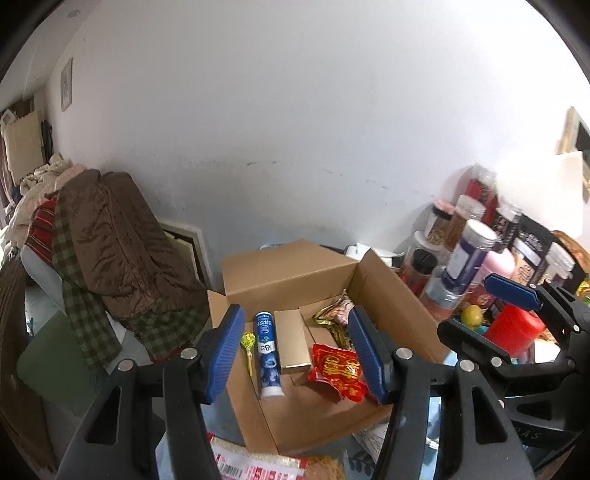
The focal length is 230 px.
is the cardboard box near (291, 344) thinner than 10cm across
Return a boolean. True
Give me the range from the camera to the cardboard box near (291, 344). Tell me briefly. Roughly 31.5cm from the viewpoint.
